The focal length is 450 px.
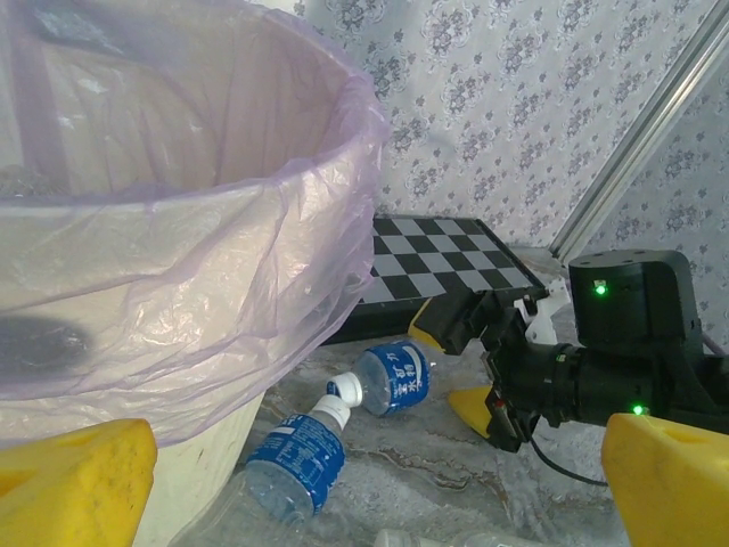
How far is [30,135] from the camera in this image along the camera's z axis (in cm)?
28.8

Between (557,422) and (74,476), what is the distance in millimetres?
343

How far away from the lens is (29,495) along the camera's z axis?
6.3cm

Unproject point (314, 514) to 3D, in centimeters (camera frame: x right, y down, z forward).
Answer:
(-3.9, 16.8, 31.0)

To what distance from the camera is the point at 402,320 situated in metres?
0.525

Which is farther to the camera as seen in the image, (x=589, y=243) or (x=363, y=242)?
(x=589, y=243)

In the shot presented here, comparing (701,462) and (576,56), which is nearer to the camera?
(701,462)

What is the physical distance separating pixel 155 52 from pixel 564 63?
540 millimetres

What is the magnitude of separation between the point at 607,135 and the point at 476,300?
1.730ft

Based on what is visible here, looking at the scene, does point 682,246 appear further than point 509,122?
Yes

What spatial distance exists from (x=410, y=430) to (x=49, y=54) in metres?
0.403

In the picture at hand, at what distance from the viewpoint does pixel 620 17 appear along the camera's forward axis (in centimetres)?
58.9

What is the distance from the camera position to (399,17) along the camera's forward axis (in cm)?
48.2

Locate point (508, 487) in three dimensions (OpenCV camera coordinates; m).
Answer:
(0.130, 0.200, 0.418)

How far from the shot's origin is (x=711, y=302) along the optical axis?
2.201ft

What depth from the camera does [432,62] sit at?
0.531 metres

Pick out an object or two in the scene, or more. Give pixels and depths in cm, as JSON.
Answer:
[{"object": "blue label", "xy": [299, 456], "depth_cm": 31.0}]

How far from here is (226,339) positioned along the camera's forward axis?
0.129 meters
